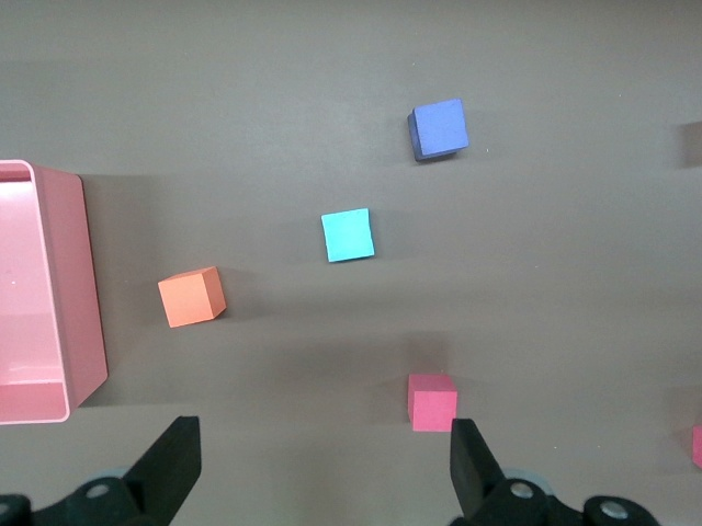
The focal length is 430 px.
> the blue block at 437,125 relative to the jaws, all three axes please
Estimate: 110mm to the right, 204mm up and 371mm forward.
